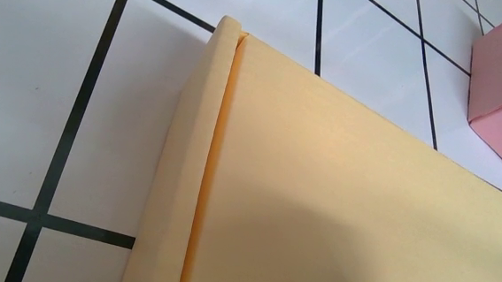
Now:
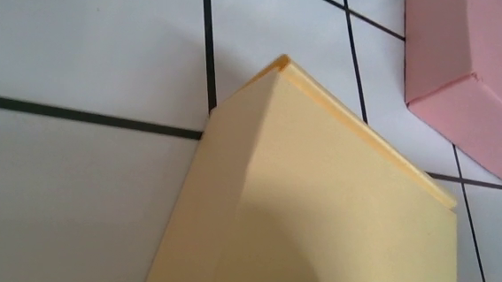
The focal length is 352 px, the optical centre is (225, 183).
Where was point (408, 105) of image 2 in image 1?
[470, 123]
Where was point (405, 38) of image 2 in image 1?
[470, 74]
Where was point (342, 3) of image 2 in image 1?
[418, 33]
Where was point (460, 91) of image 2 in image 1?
out of view
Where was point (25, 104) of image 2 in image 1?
[207, 26]
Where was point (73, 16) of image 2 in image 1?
out of view
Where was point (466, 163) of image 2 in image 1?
out of view
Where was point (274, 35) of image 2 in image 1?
[366, 39]
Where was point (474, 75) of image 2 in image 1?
out of view
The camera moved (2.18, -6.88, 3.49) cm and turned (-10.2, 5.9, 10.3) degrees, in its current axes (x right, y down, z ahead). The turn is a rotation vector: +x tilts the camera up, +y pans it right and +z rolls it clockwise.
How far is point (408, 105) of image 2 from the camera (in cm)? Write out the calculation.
Match in image 1: (470, 123)
Lens distortion: small
Without the rotation = (470, 123) rotated by (10.2, -5.9, -10.3) degrees = (412, 22)
Disparity in y = 22 - 105 = -83 px
Pixels from centre = 22 - 183 = -161 px
Depth = (focal length · move down - pixels from centre · move ahead) / disparity = (352 · (-6.88) - (-161) · 3.49) / (-83) = (-2421.76 - (-561.89)) / (-83) = -1859.87 / (-83) = 22.4 cm
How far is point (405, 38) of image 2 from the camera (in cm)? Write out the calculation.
Match in image 1: (470, 74)
Lens distortion: small
Without the rotation = (470, 74) rotated by (10.2, -5.9, -10.3) degrees = (408, -31)
Disparity in y = -31 - 38 = -69 px
Pixels from centre = -31 - 183 = -214 px
Depth = (focal length · move down - pixels from centre · move ahead) / disparity = (352 · (-6.88) - (-214) · 3.49) / (-69) = (-2421.76 - (-746.86)) / (-69) = -1674.9 / (-69) = 24.3 cm
